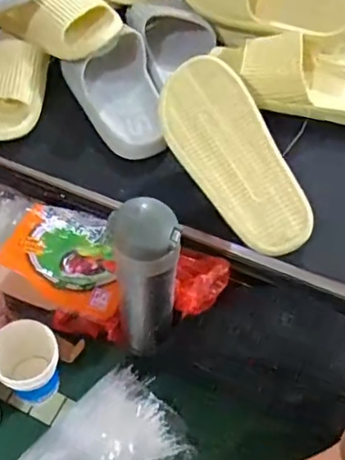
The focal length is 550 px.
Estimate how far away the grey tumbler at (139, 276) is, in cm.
57.9
